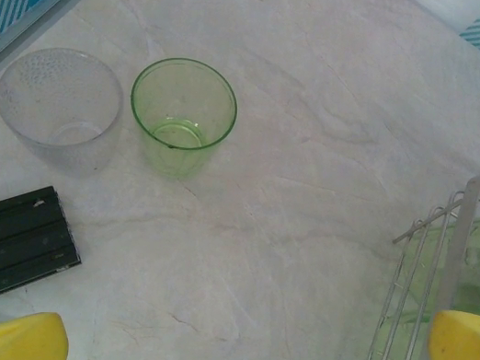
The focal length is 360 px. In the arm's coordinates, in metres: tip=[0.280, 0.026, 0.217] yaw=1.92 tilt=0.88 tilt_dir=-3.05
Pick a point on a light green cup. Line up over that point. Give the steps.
Light green cup: pixel (182, 101)
Going straight down, the gripper lands at: (166, 337)
Gap right in the image ~ -0.004 m
Gap up in the image ~ 0.191 m
Image right, in the arm's axes = (cos(yaw), sin(yaw)) = (cos(1.92), sin(1.92)) = (-0.342, 0.940)
Image up, in the arm's axes = (-sin(yaw), cos(yaw)) = (-0.940, -0.342)
Move = gap right * image right + gap up * image up = -0.004 * (-0.342, 0.940) + 0.191 * (-0.940, -0.342) = (-0.178, -0.069) m
Target = tip + move = (0.280, 0.026) + (-0.178, -0.069) = (0.102, -0.043) m
Distance to move = sqrt((-0.178)**2 + (-0.069)**2) = 0.191 m
Lined up before the move (within 0.02 m)? 0.191 >= 0.02, so no
